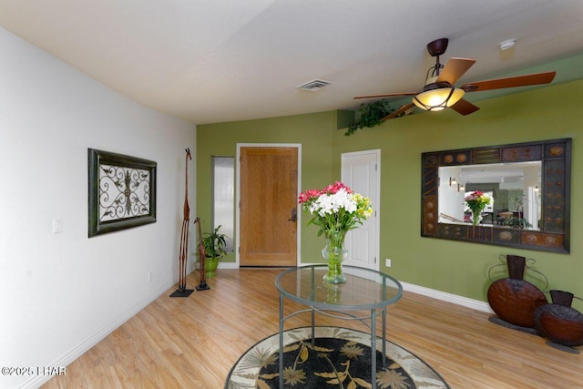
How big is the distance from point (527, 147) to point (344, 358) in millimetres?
2813

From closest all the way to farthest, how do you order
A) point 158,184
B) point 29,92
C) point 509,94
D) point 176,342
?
point 29,92, point 176,342, point 509,94, point 158,184

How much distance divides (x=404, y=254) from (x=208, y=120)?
3.68 meters

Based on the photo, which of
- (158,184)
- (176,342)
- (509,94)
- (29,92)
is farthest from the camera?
(158,184)

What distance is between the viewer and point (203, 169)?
451cm

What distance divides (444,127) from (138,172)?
3.78 m

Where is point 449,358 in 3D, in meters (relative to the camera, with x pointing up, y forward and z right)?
(-1.37, 2.13, 1.32)

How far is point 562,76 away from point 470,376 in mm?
3087

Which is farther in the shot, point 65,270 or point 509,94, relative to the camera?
point 509,94

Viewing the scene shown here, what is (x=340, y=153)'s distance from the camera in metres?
4.33

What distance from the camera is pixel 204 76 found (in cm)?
252

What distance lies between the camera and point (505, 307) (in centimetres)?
265

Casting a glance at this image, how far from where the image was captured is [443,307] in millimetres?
3057

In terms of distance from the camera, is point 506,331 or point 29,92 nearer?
point 29,92

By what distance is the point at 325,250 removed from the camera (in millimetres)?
2123

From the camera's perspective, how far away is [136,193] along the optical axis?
293 centimetres

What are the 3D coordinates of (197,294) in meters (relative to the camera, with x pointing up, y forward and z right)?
(-1.35, 3.43, -1.27)

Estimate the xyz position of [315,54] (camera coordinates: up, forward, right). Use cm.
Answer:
(125, 227, 21)

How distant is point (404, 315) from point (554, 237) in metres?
1.67

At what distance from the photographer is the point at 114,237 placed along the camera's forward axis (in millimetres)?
2615

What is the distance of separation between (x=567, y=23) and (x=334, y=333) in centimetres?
325

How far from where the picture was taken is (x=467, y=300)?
10.0ft

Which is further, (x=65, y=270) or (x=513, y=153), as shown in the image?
(x=513, y=153)
